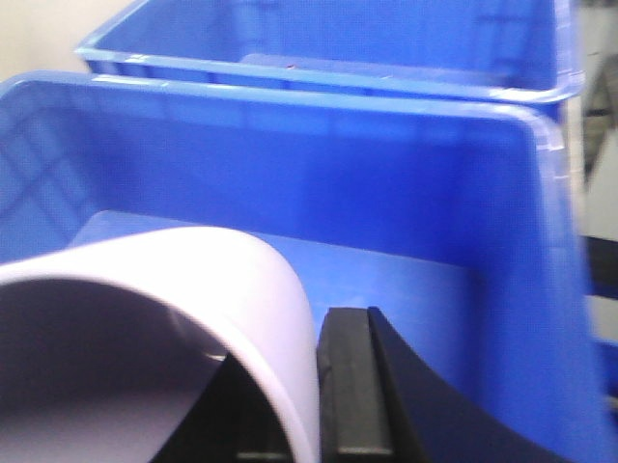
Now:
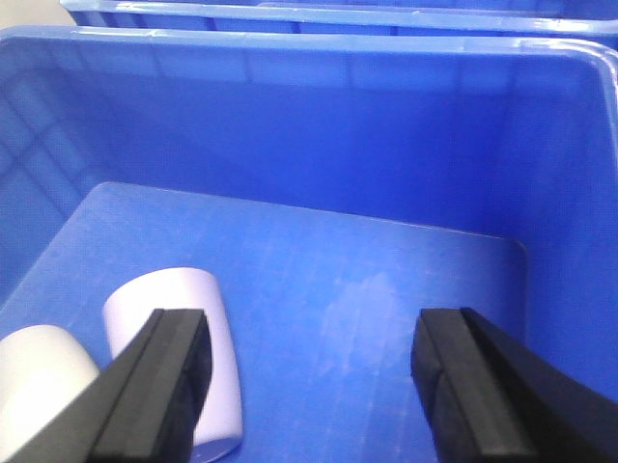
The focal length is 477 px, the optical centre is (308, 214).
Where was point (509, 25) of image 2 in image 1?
[460, 92]
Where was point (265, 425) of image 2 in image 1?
hidden
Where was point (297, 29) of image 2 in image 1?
[287, 86]
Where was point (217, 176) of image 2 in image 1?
[211, 207]
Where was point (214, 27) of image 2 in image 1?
[215, 81]
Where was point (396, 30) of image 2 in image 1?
[370, 91]
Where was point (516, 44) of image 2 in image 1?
[465, 108]
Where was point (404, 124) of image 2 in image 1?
[376, 168]
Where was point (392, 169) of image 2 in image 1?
[366, 206]
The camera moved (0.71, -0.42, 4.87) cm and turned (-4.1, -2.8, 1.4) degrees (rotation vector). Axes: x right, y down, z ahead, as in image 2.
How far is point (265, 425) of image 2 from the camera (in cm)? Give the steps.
Match in image 1: hidden, so can't triangulate
Estimated depth ≈ 30.8 cm
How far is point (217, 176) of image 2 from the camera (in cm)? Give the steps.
Match in image 1: (211, 207)
Lens distortion: small
With the camera's turn undone = (211, 207) rotated by (4.1, 2.8, -1.4) degrees = (234, 175)
Parallax in x = 234 - 217 = 17 px
Pixels from centre = 234 - 308 = -74 px
Depth = (focal length · move right - pixels from centre · move ahead) / parallax = (477 · 0.71 - (-74) · 4.87) / 17 = (338.67 - (-360.38)) / 17 = 699.05 / 17 = 41.1 cm
